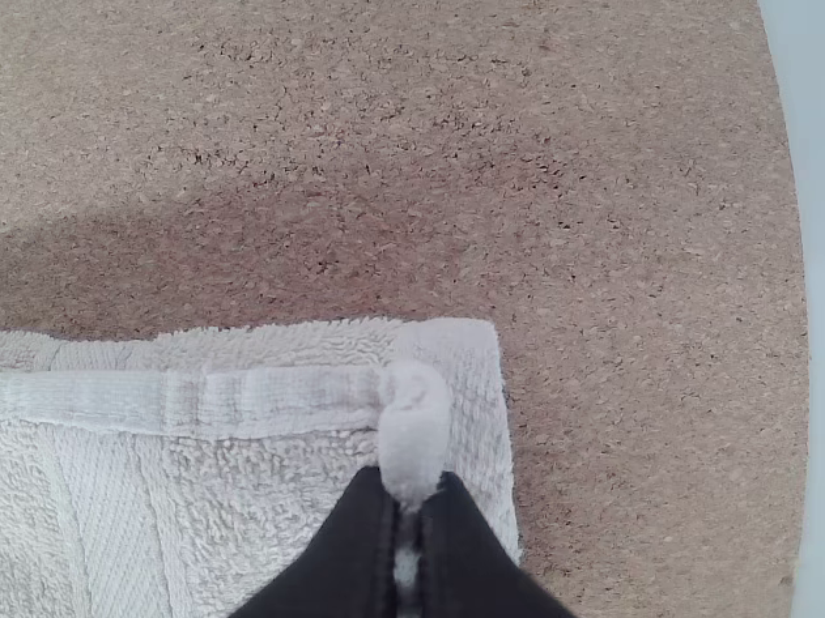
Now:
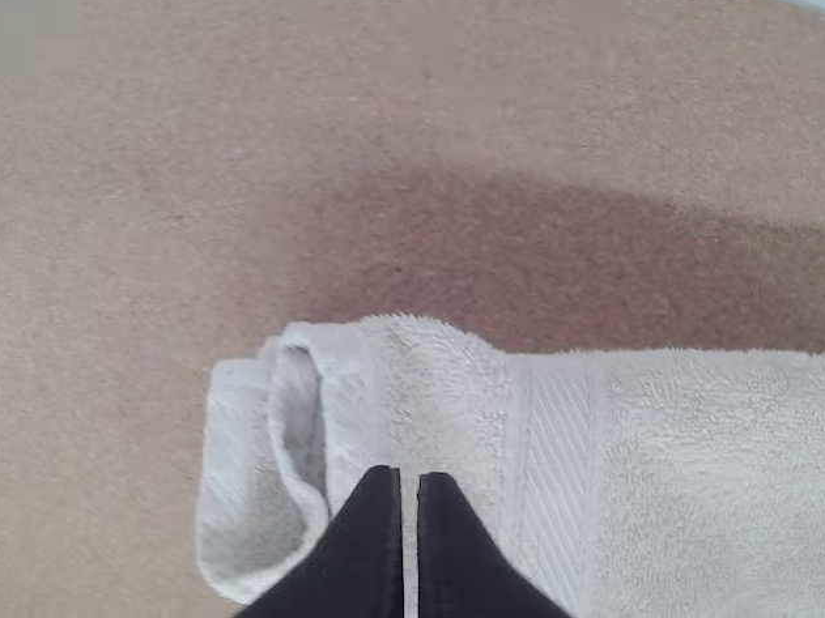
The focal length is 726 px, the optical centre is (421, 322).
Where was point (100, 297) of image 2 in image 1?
out of view
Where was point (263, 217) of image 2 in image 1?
out of view
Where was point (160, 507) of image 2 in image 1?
out of view
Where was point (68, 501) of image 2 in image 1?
out of view
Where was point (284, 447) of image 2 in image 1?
out of view
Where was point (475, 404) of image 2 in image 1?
out of view
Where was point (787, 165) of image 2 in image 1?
out of view
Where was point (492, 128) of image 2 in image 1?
out of view
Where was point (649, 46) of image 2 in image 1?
out of view
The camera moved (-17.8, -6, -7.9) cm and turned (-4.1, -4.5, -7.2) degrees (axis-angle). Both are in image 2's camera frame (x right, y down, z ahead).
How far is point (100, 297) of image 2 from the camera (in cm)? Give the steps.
Match in image 1: out of view, so can't triangulate
Depth ≈ 24.2 cm
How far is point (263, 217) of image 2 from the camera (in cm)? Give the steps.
Match in image 1: out of view, so can't triangulate
Depth ≈ 23.6 cm
